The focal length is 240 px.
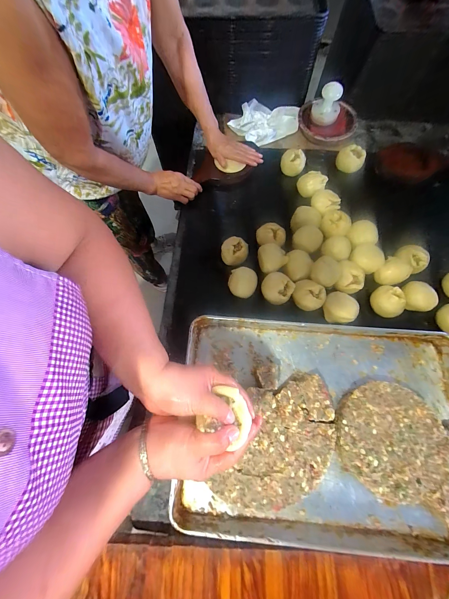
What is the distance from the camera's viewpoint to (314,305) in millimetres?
585

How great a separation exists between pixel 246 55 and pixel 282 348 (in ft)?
2.888

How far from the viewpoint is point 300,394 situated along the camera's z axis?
20.21 inches

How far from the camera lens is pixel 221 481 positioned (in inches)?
18.32

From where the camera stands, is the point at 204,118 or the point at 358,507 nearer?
the point at 358,507

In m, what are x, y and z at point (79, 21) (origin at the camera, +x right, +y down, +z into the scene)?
(-0.201, -0.387, 0.310)

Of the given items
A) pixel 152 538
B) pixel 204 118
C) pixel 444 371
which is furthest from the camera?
pixel 204 118

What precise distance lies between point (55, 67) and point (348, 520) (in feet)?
2.985

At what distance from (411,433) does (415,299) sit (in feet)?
0.963

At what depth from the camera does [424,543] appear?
476 millimetres

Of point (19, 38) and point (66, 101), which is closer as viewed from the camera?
point (19, 38)

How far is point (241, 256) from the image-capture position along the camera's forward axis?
24.65 inches

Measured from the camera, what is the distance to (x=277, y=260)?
602 millimetres

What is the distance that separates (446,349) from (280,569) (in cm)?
56.1

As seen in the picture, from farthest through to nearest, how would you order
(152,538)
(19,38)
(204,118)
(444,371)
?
(204,118) → (444,371) → (152,538) → (19,38)

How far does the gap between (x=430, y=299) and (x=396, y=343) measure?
0.132 meters

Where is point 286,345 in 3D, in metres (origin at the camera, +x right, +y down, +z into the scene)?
(0.151, 0.109, 0.592)

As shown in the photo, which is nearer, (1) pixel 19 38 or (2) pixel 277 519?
(1) pixel 19 38

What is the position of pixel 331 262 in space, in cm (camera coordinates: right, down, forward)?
(26.7, -9.5, 59.6)

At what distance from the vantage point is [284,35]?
64.4 centimetres

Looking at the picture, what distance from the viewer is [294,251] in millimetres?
618

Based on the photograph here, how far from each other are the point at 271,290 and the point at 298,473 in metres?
0.369

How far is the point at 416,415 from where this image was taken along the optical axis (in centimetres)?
49.8
